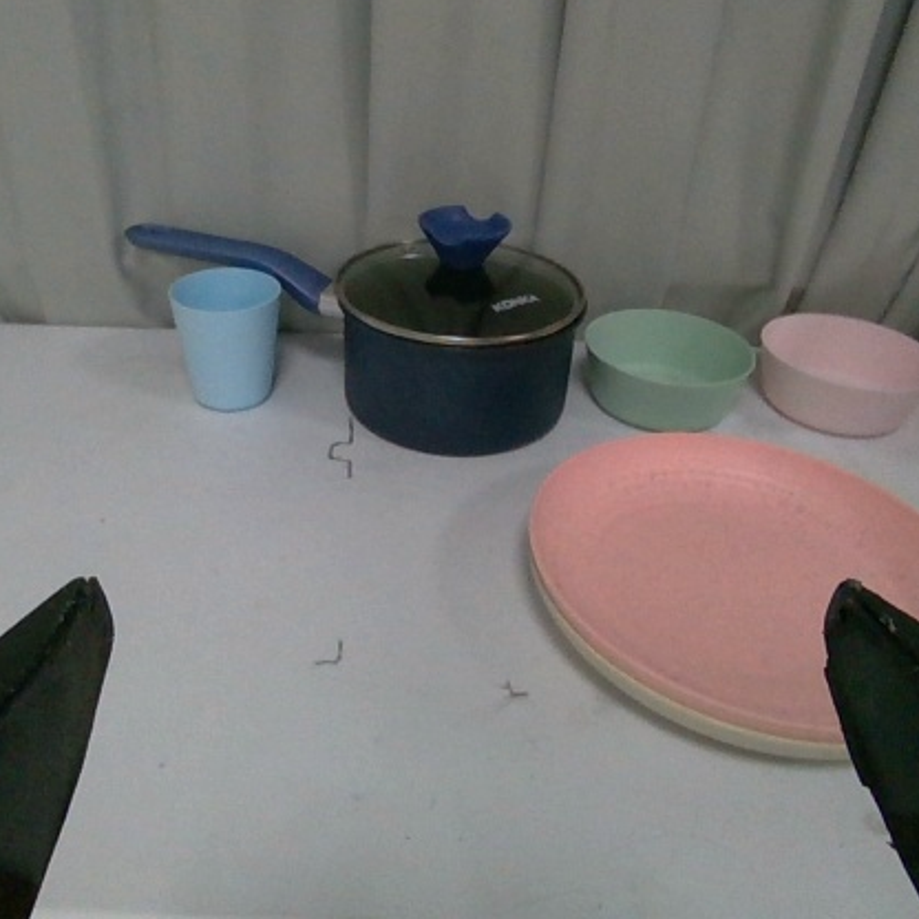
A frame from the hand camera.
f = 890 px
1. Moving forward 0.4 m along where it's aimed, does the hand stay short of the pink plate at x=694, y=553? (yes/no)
no
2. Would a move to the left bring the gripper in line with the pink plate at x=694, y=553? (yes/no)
no
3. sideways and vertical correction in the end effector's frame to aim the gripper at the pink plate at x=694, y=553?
right: 0.174 m and down: 0.249 m
